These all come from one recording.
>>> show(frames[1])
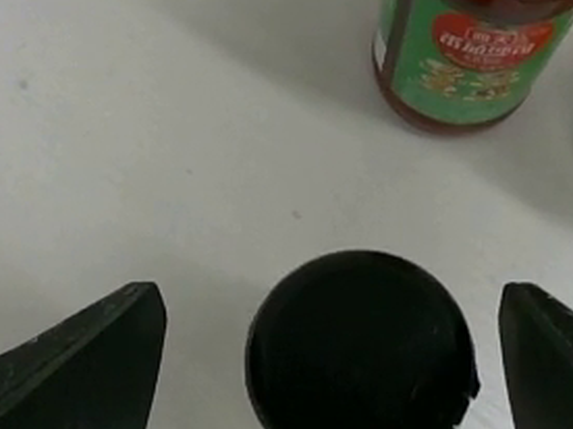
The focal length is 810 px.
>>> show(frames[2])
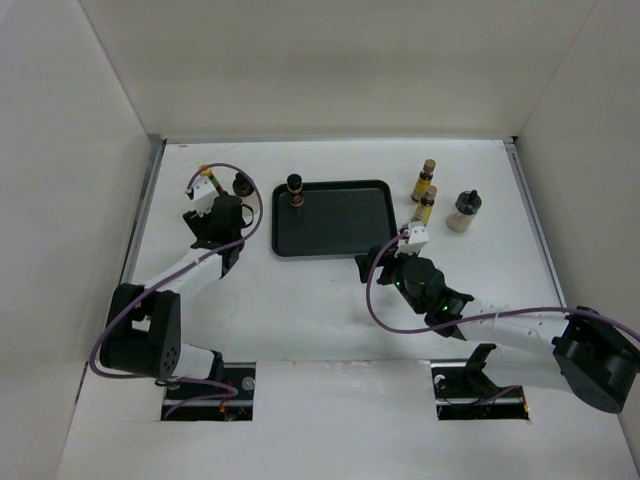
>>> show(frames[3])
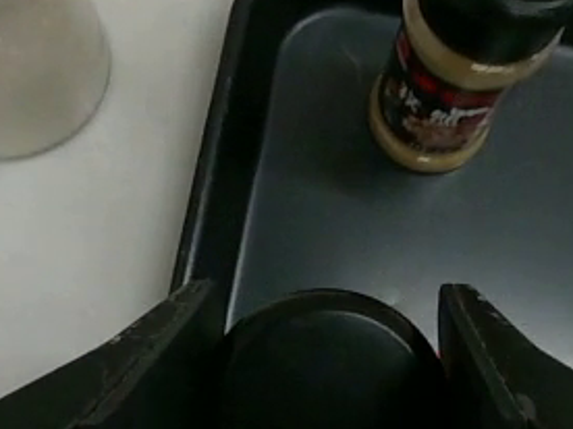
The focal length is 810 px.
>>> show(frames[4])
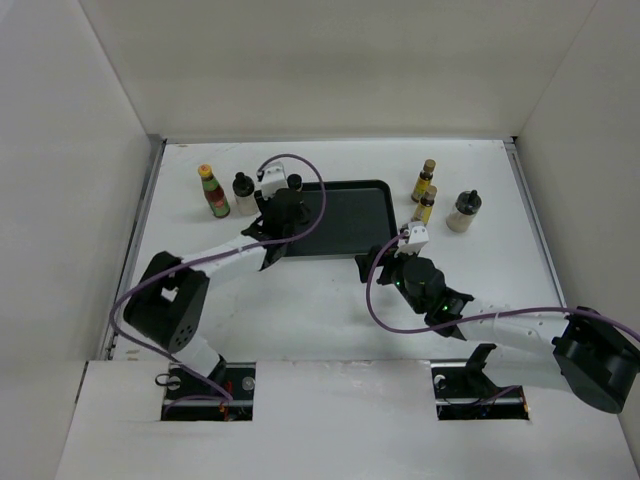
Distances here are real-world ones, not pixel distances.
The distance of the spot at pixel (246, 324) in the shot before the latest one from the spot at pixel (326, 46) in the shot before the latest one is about 6.3 inches.
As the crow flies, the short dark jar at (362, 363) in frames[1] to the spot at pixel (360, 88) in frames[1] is 5.7 inches.
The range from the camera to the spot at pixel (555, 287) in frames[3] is 10.1 inches.
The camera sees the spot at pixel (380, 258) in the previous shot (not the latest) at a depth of 10.1 inches.
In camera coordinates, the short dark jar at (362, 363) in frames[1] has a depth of 5.6 inches.
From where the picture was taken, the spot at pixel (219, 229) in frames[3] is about 9.6 inches away.
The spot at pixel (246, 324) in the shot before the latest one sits 5.4 inches from the camera.
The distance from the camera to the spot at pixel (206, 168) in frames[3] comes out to 9.3 inches.
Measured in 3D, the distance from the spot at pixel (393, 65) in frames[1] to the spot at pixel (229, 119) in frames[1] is 2.4 inches.
